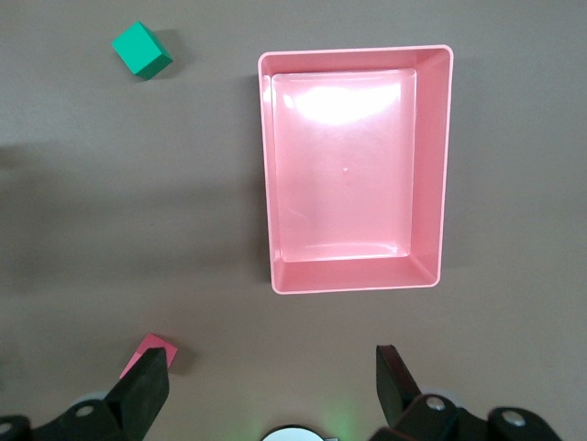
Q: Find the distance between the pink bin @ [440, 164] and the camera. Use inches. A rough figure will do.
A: 19 inches.
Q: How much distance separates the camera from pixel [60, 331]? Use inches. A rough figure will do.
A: 25 inches.
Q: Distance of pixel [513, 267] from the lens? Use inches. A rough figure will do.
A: 24 inches.
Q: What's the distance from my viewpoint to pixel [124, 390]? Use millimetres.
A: 115 millimetres.
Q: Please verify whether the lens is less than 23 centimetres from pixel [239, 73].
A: No.
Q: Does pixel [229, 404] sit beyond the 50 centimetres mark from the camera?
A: Yes.
